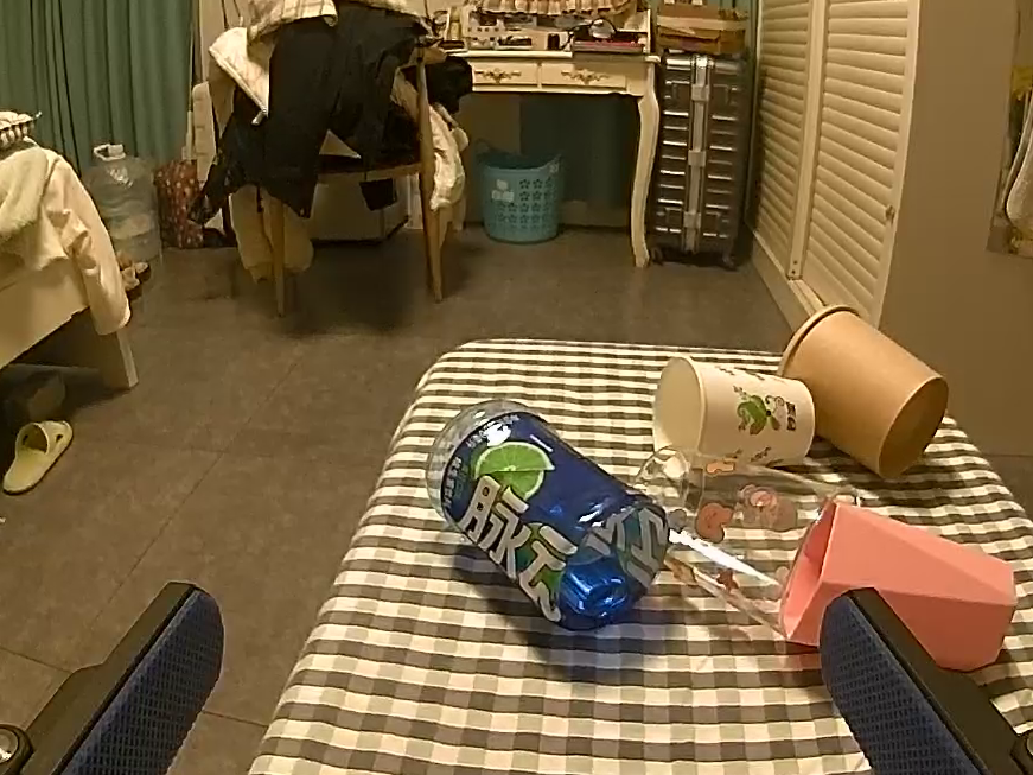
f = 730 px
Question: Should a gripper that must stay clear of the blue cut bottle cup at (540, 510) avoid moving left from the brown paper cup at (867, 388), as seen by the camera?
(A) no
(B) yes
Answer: B

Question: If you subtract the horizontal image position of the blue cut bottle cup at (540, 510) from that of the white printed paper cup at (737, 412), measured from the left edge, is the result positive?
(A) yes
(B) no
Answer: A

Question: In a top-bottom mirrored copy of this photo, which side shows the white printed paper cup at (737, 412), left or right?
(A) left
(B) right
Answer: B

